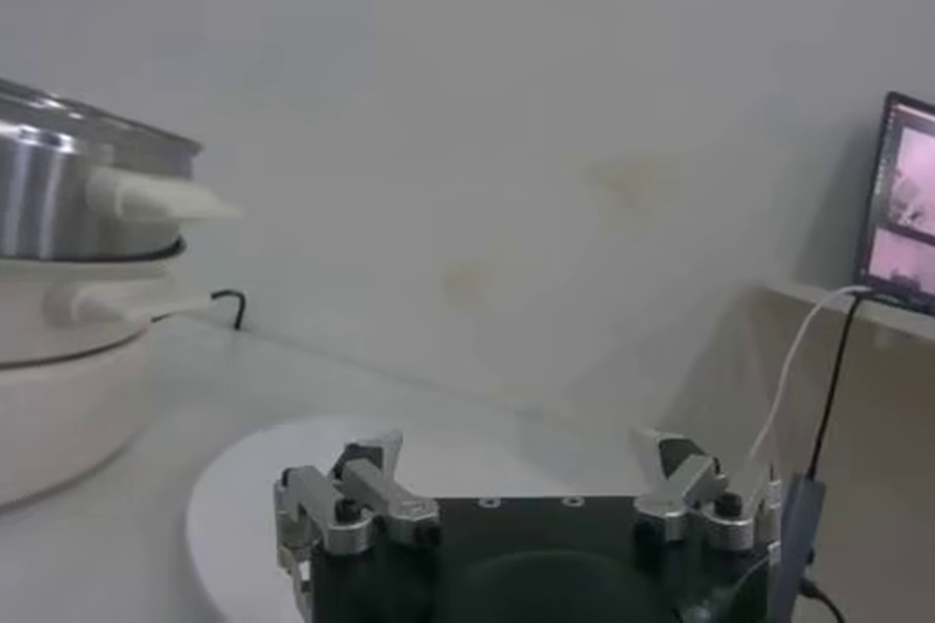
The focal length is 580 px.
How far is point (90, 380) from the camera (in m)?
0.336
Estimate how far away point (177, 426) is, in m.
0.461
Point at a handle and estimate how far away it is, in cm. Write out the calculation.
Pixel: (133, 196)
Edge pixels: (86, 189), (238, 213)
Span in the image = √((238 - 86)² + (213 - 189)²) = 154 px
Physical span ≈ 8.4 cm
Distance from the camera = focal length × physical span / span in the image = 580 × 8.4 / 154 = 31.6 cm
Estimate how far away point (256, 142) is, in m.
0.685
